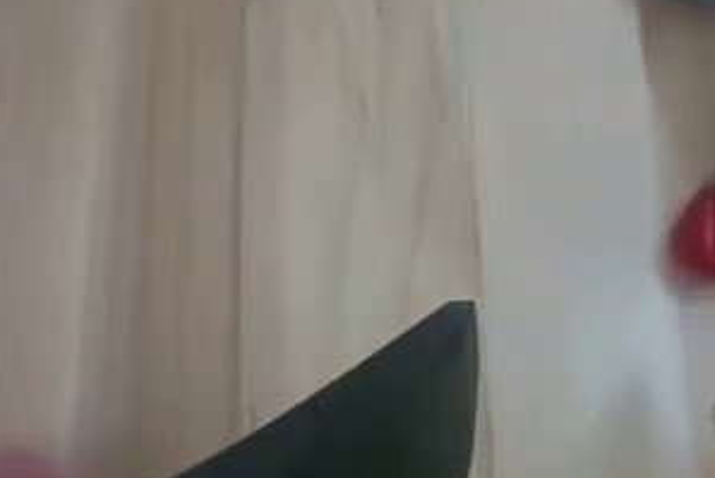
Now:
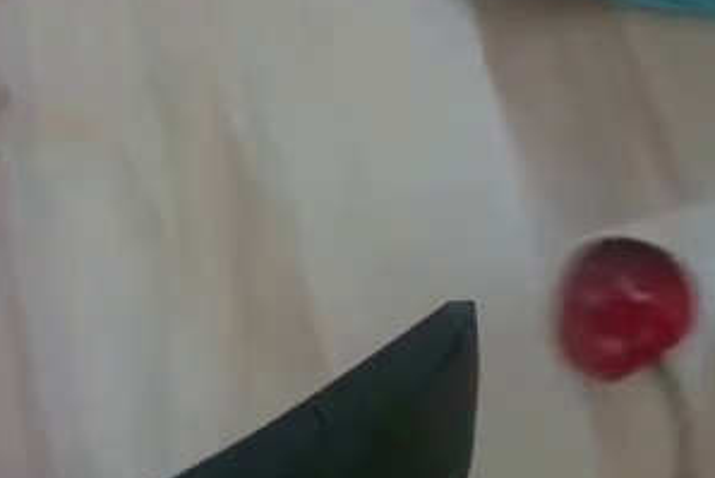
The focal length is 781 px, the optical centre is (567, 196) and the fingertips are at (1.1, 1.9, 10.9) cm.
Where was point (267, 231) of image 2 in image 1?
[451, 136]
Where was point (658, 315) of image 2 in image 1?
out of view
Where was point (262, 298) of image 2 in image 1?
[438, 185]
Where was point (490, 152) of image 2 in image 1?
[634, 113]
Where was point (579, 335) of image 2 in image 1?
[686, 246]
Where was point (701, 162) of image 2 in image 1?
out of view
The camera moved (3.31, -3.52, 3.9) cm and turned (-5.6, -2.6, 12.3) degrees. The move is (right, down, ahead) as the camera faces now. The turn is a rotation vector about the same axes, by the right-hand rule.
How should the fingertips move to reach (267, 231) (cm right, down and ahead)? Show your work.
Match in image 1: (451, 136)
Lens distortion: small
With the camera's turn undone = (451, 136) rotated by (5.6, 2.6, -12.3) degrees = (467, 82)
Shift in x = 467 - 267 = 200 px
Pixels from centre = 467 - 567 = -100 px
Depth = (focal length · move right - pixels from centre · move ahead) / shift = (781 · 3.31 - (-100) · 3.9) / 200 = (2585.11 - (-390)) / 200 = 2975.11 / 200 = 14.9 cm
Right of the camera = (x - centre x) · depth / focal length = (267 - 567) · 14.9 / 781 = -5.7 cm
Down from the camera = (y - centre y) · depth / focal length = (231 - 196) · 14.9 / 781 = 0.7 cm
Offset = (right, down, depth) - fingertips = (-5.7, 0.7, 14.9) - (1.1, 1.9, 10.9) = (-6.8, -1.2, 4.0) cm
Between the fingers? no
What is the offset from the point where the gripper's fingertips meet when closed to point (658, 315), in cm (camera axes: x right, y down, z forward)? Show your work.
Match in image 1: out of view, so can't triangulate
Depth ≈ 12.5 cm
Right of the camera = (x - centre x) · depth / focal length = (658 - 567) · 12.5 / 781 = 1.5 cm
Down from the camera = (y - centre y) · depth / focal length = (315 - 196) · 12.5 / 781 = 1.9 cm
Offset = (right, down, depth) - fingertips = (1.5, 1.9, 12.5) - (1.1, 1.9, 10.9) = (0.4, 0.0, 1.6) cm
Between the fingers? maybe
